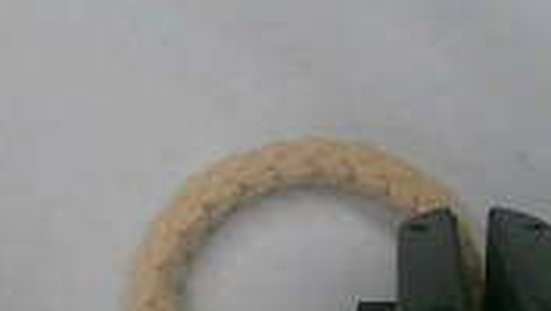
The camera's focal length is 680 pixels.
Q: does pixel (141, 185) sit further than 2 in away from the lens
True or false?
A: true
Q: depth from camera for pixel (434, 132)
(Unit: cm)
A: 11.9 cm, roughly.
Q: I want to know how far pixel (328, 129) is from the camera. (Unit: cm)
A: I'd say 12.1 cm.
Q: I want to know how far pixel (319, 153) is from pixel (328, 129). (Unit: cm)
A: Just about 0.7 cm.
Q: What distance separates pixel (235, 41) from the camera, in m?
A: About 0.128 m from the camera.
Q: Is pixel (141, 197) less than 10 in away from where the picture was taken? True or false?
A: true
